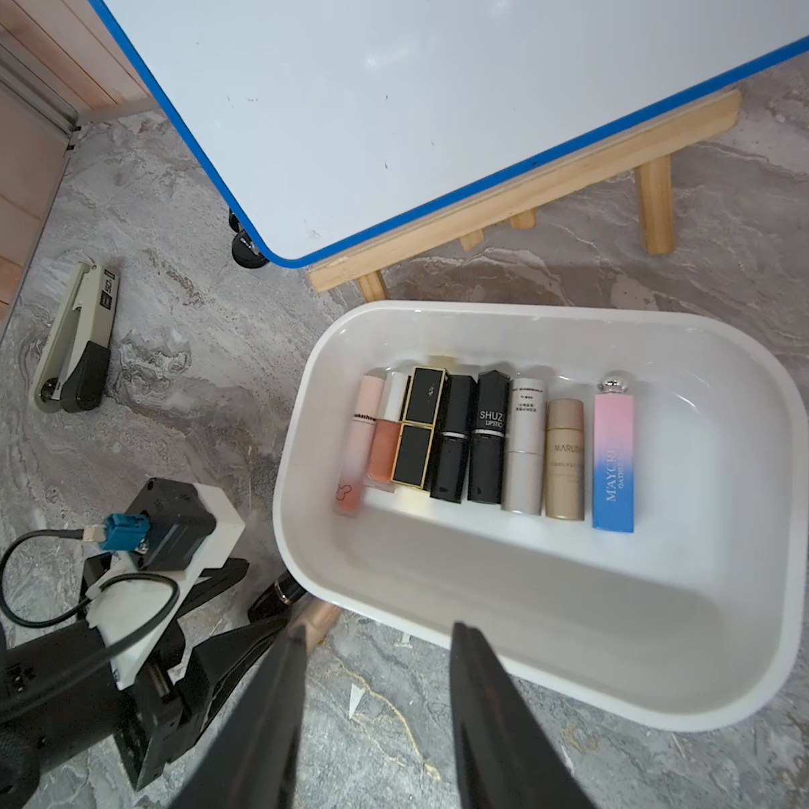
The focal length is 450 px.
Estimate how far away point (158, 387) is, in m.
0.438
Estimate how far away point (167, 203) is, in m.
0.507
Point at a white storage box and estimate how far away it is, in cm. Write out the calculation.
Pixel: (653, 619)
Opposite edges: (276, 492), (806, 531)
Span in the image = √((806 − 276)² + (531 − 492)²) = 531 px
Actual span ≈ 24.3 cm
Depth = focal length × actual span ÷ span in the image = 450 × 24.3 ÷ 531 = 20.6 cm
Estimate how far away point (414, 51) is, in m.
0.208
